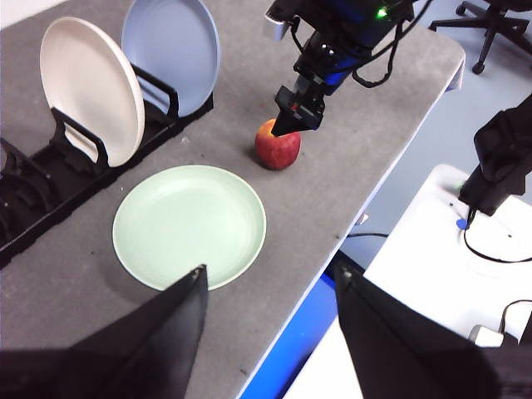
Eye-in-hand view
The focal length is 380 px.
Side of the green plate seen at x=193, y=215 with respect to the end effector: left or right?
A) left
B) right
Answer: A
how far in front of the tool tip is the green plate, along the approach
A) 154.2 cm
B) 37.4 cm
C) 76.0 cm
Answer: B
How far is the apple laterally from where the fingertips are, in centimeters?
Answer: right by 0.9 cm
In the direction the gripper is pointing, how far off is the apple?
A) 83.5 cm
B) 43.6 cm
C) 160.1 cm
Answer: B
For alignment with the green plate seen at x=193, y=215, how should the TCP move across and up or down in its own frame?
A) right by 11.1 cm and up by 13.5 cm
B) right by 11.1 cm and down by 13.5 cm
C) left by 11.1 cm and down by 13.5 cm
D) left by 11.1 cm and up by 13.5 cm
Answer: C
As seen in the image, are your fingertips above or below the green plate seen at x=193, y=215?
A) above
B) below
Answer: B
